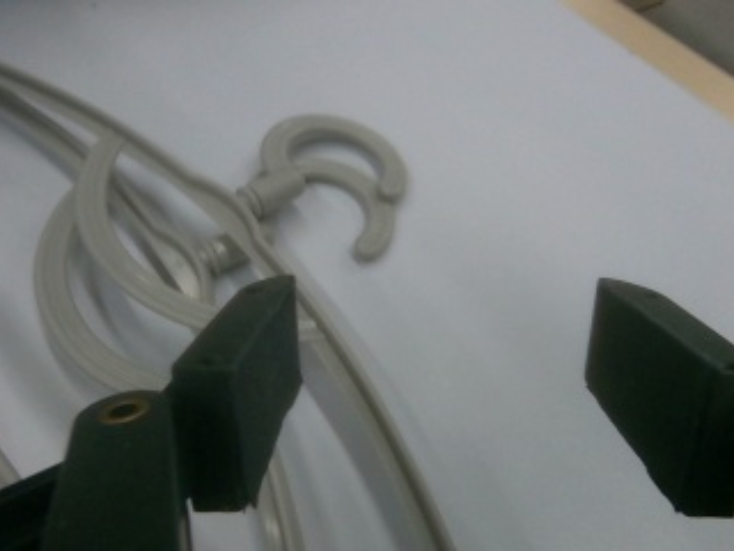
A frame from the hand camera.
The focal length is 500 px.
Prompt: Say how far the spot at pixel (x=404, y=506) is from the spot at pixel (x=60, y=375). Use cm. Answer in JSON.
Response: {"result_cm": 11.9}

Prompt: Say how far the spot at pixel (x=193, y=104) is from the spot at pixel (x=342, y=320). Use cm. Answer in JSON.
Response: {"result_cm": 13.9}

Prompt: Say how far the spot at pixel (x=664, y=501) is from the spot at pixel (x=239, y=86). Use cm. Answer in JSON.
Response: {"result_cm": 25.9}

